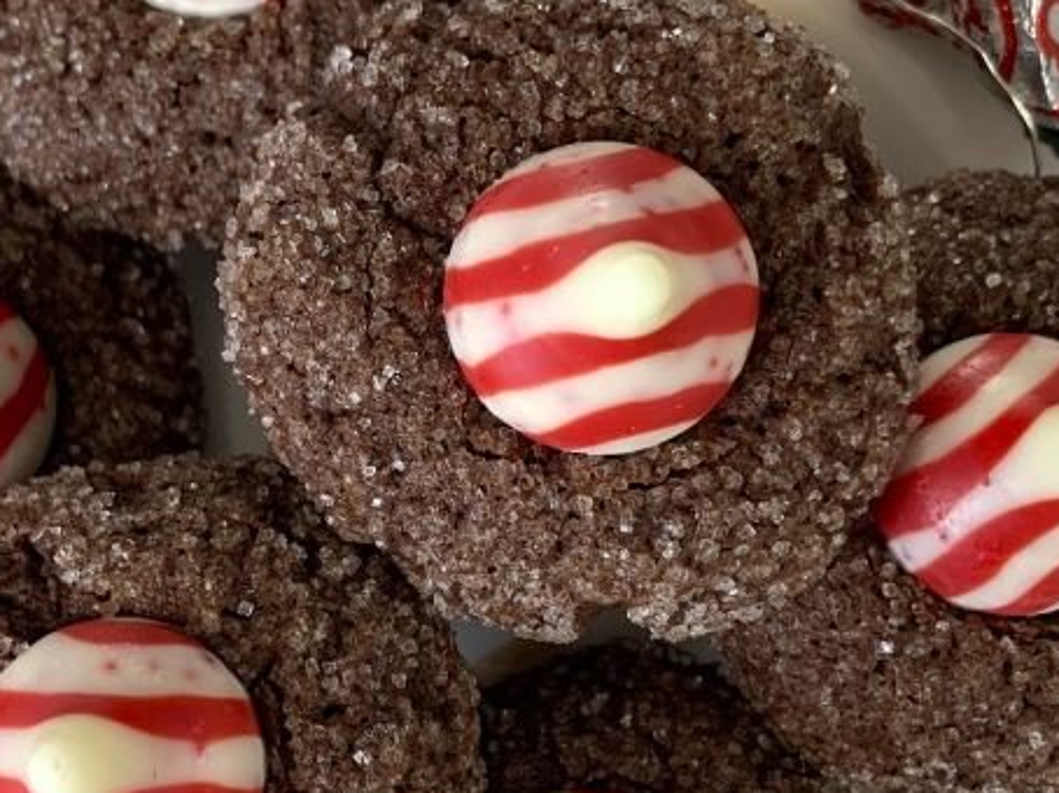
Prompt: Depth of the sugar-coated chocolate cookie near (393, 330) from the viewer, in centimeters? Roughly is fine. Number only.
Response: 20

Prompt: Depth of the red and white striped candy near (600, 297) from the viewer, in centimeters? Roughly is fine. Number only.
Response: 18

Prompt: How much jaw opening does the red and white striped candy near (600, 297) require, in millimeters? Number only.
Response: 23

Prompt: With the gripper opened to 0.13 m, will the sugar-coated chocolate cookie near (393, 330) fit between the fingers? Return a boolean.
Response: true

